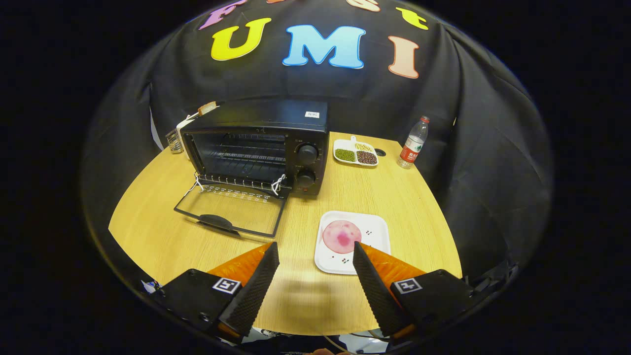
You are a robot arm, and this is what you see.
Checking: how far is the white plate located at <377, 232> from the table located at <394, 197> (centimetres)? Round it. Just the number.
14

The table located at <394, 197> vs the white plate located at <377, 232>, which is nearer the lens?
white plate

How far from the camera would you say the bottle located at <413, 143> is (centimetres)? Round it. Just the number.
44

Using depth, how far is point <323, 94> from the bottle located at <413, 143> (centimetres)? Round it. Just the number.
43

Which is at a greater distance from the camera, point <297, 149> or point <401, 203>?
point <401, 203>

